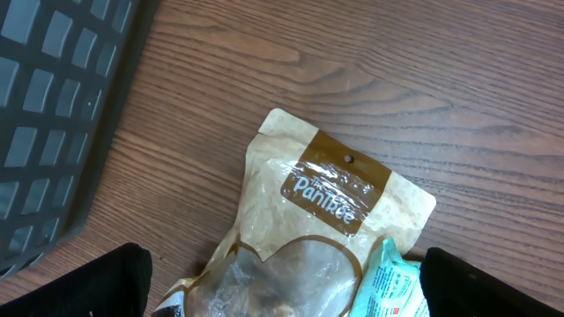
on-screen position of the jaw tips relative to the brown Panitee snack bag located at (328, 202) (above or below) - below
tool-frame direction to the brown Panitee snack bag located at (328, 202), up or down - down
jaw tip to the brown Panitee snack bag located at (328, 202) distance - 0.134m
